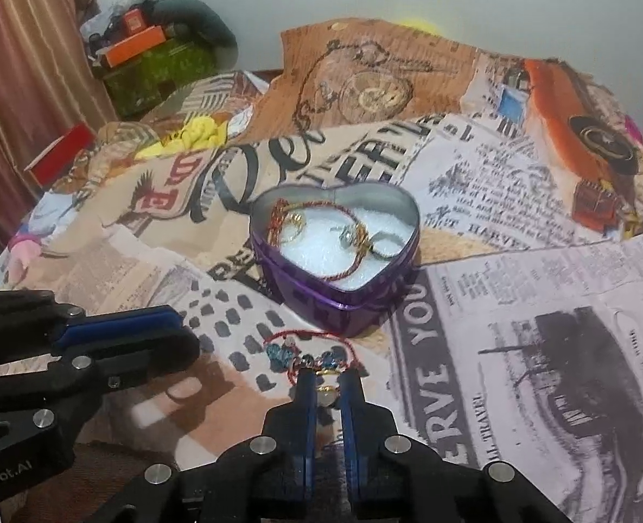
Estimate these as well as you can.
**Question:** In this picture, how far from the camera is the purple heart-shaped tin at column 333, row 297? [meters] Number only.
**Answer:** 0.154

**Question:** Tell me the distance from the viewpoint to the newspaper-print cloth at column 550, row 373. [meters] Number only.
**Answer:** 0.137

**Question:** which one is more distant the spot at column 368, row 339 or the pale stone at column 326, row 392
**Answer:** spot at column 368, row 339

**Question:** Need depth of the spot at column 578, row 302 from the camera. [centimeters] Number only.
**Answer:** 16.5

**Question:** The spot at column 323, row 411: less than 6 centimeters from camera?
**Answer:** nope

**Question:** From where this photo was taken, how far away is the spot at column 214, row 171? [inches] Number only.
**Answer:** 12.3

